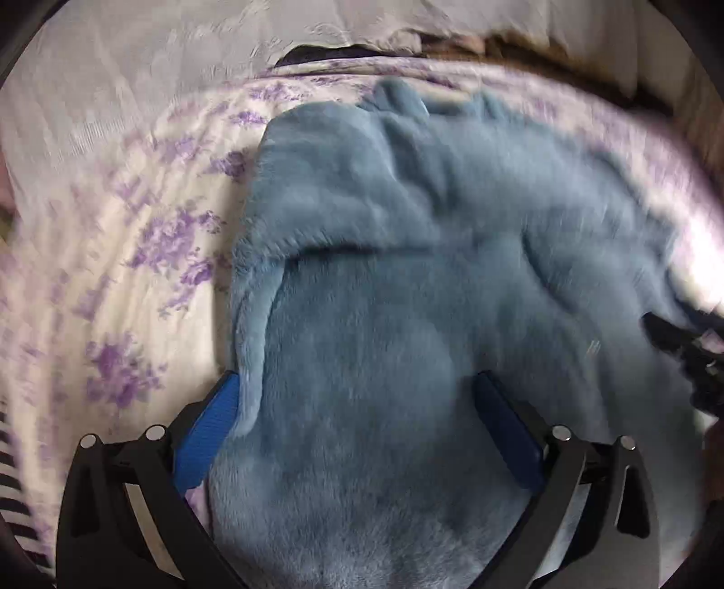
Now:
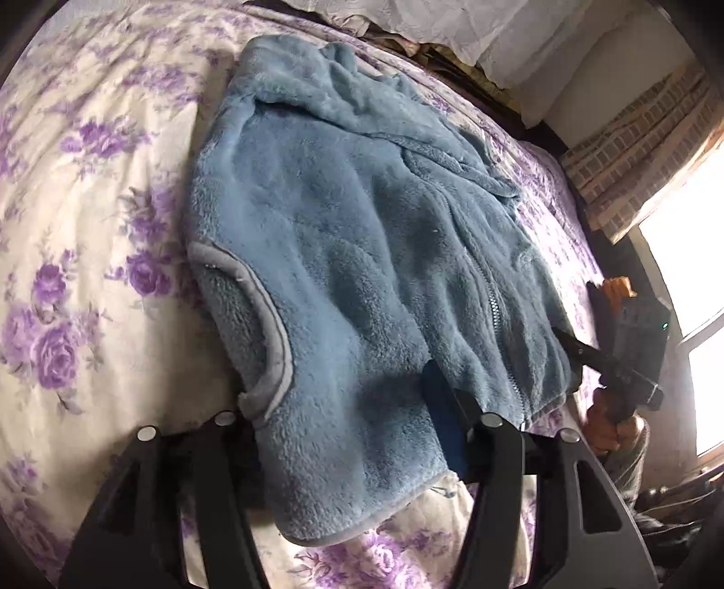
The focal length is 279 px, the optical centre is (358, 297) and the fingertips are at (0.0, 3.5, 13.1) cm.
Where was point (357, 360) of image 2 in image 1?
out of view
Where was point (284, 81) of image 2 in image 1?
[298, 218]
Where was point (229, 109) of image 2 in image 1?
[244, 301]
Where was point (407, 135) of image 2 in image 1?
[524, 211]
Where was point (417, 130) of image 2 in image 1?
[535, 201]
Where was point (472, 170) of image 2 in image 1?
[621, 228]
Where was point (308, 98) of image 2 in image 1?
[346, 232]
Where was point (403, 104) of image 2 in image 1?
[503, 146]
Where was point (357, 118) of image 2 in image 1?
[439, 228]
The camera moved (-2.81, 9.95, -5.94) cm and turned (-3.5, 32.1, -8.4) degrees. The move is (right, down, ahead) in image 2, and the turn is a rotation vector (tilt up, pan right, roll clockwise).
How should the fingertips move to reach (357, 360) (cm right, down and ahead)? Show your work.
Match in image 1: out of view, so can't triangulate
Depth by eye ~ 10.3 cm
Right of the camera = (x - centre x) * depth / focal length = (357 - 358) * 10.3 / 279 = 0.0 cm
Down from the camera = (y - centre y) * depth / focal length = (360 - 297) * 10.3 / 279 = 2.3 cm
From the fingertips = (right, down, depth) - fingertips = (0.0, 2.3, 10.3) - (0.0, 3.5, 13.1) = (0.0, -1.2, -2.8) cm
Between the fingers? no
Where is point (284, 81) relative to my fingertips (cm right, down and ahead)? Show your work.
Match in image 1: (298, 218)
Lens distortion: too large to triangulate
Depth by eye ~ 14.7 cm
Right of the camera ~ -5.2 cm
Down from the camera ~ -15.2 cm
From the fingertips = (right, down, depth) - fingertips = (-5.2, -15.2, 14.7) - (0.0, 3.5, 13.1) = (-5.2, -18.7, 1.6) cm
Between the fingers? no
